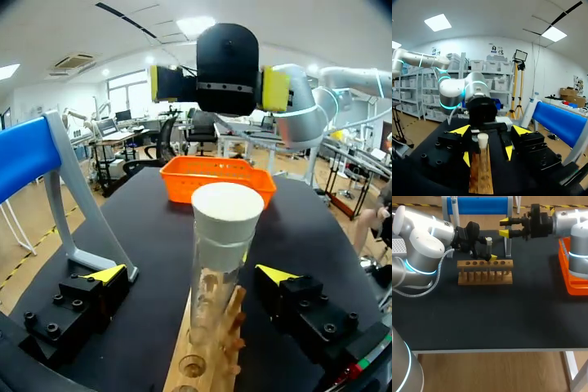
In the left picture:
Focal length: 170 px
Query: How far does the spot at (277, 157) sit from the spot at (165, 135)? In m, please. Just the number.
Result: 3.408
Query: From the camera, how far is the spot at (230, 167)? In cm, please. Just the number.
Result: 52.7
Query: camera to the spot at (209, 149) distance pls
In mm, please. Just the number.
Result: 3786
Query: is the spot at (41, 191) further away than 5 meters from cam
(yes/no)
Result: no
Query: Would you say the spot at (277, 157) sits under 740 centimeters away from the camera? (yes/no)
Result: yes
